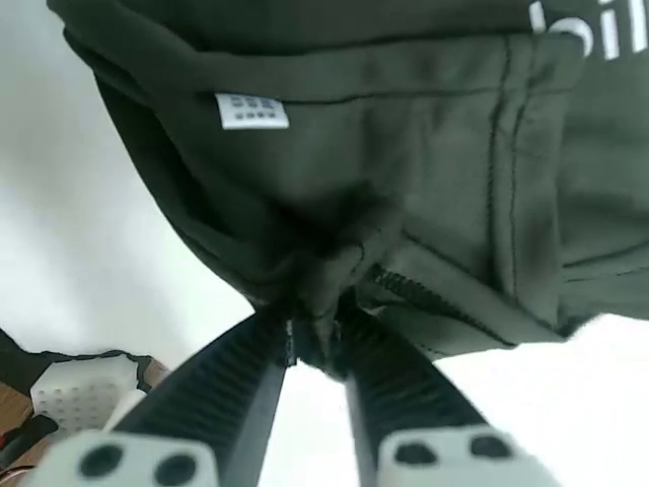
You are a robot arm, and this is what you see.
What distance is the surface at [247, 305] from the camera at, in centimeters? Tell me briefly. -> From the viewpoint of this photo, the surface at [247, 305] is 20.5 centimeters away.
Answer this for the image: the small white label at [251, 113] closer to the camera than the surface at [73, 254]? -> Yes
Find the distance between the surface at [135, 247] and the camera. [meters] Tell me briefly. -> Relative to the camera, the surface at [135, 247] sits at a depth of 0.195 meters.
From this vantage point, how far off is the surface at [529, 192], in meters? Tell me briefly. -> The depth of the surface at [529, 192] is 0.141 meters.
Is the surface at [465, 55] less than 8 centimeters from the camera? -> No
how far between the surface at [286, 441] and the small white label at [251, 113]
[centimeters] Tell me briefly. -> Straight-line distance, the surface at [286, 441] to the small white label at [251, 113]: 19.6 centimeters.
